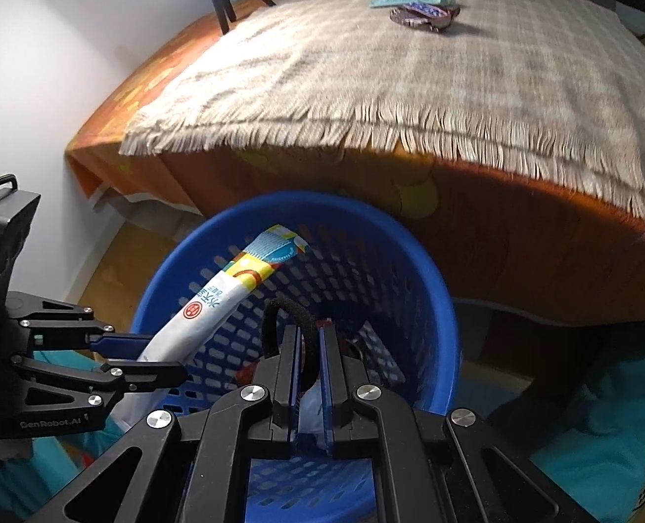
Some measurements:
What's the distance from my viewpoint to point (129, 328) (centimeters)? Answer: 59.0
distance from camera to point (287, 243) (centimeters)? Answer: 22.3
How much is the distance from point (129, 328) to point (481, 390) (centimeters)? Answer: 70.2
